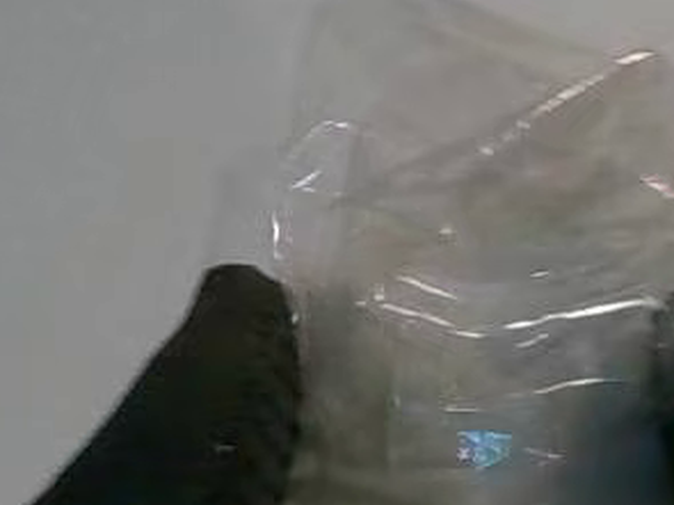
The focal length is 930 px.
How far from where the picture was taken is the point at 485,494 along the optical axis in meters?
0.092

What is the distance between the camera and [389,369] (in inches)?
3.66

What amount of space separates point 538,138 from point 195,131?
0.047m

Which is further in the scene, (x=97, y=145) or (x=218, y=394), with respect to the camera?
(x=97, y=145)

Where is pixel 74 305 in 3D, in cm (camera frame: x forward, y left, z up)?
(11.4, 3.1, -0.6)

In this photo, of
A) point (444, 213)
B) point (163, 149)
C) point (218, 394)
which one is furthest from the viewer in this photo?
point (163, 149)

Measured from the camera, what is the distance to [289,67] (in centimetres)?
12.5

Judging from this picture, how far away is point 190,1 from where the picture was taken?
0.453ft

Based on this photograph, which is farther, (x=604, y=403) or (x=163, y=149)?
(x=163, y=149)

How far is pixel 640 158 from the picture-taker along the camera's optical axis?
0.100 meters

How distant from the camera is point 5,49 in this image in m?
0.140

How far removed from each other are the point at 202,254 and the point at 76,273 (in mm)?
17

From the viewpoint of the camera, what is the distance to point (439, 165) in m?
0.101

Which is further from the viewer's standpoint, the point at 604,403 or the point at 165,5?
the point at 165,5

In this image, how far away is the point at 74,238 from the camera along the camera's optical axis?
119 millimetres

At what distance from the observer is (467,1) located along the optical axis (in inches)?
4.96

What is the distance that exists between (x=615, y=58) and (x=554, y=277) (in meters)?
0.036

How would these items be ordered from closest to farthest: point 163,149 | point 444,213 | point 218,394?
point 218,394, point 444,213, point 163,149

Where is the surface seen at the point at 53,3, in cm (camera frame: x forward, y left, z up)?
(14.4, 4.3, 3.8)

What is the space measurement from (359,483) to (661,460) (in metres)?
0.030

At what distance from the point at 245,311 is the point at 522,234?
31 mm

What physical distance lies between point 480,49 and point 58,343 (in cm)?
6.2

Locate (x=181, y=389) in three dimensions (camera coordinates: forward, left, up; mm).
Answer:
(75, 12, -11)
